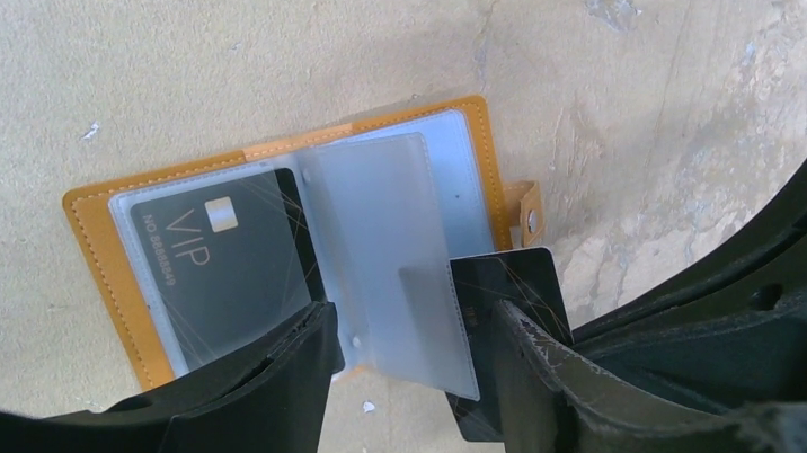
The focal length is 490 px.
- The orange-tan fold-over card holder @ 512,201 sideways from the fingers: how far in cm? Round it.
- Right: 4 cm.
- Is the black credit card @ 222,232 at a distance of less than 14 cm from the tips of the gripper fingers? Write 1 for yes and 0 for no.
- 1
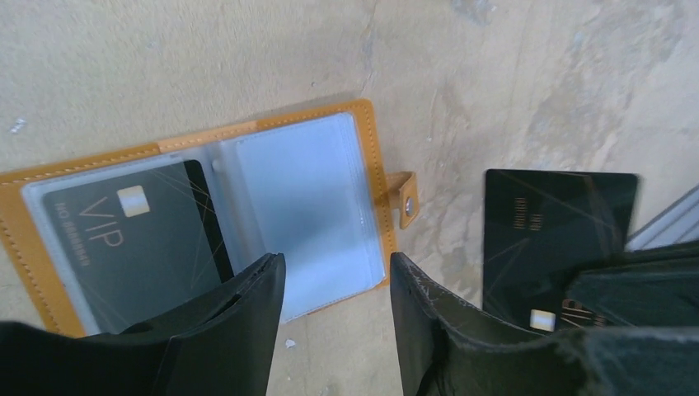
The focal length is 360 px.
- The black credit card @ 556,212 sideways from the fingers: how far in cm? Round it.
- Right: 9 cm.
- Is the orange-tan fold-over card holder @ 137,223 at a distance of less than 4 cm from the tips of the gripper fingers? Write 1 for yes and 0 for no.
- 0
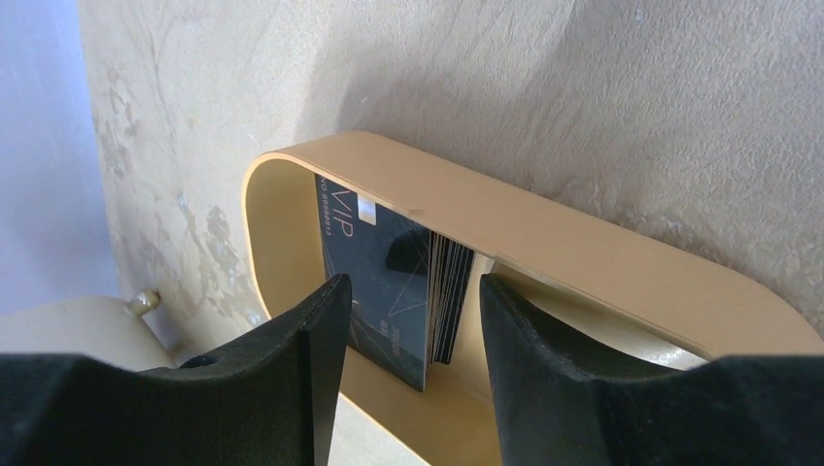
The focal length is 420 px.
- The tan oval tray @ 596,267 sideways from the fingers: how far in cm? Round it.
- Right: 4 cm.
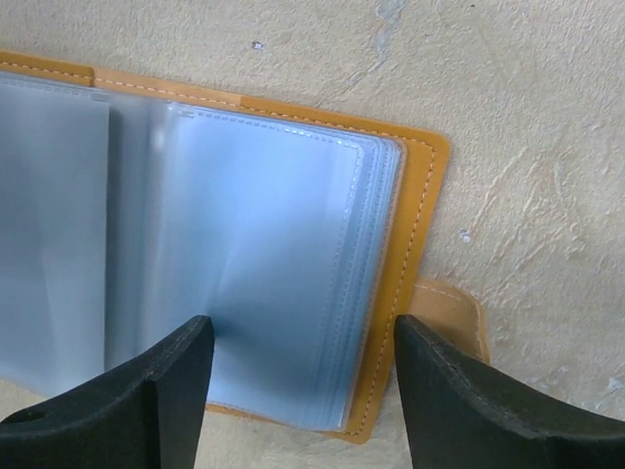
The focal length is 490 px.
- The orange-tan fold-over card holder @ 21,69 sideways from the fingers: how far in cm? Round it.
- Left: 8 cm.
